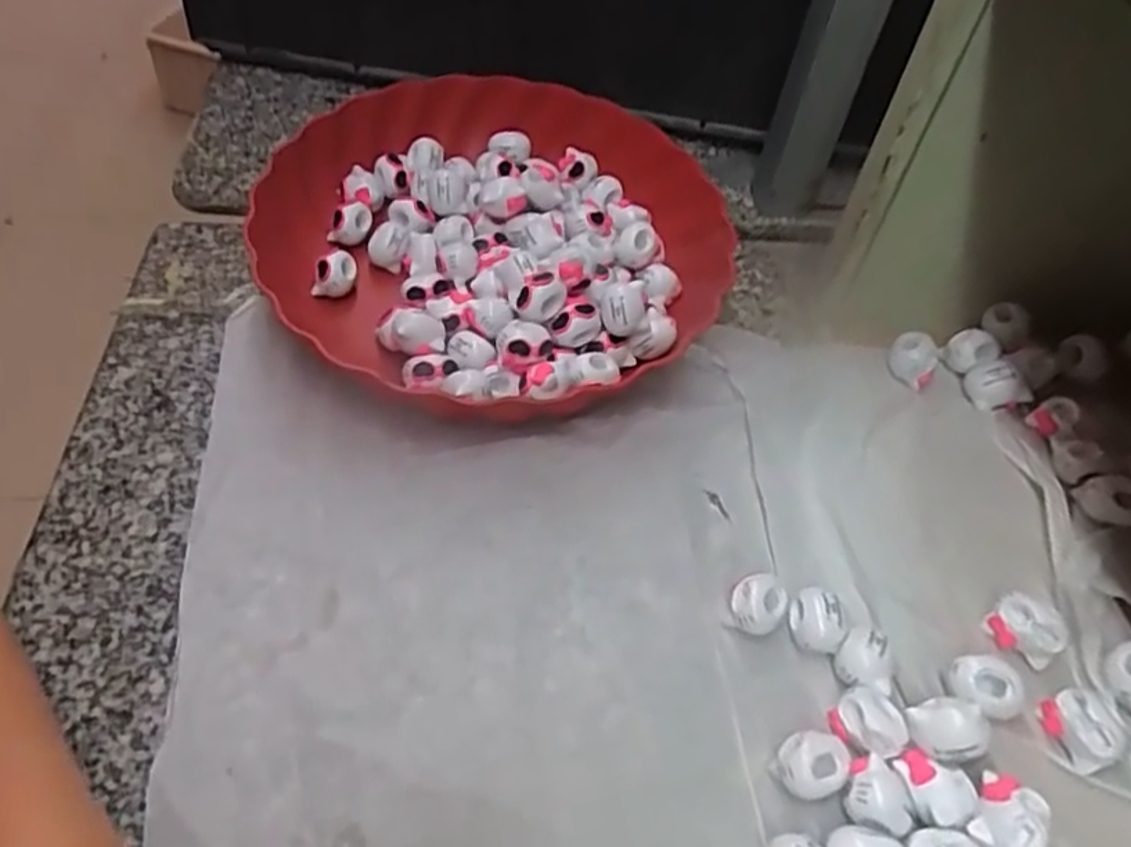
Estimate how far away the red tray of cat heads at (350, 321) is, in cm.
46.6
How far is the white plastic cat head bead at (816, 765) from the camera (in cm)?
30.5
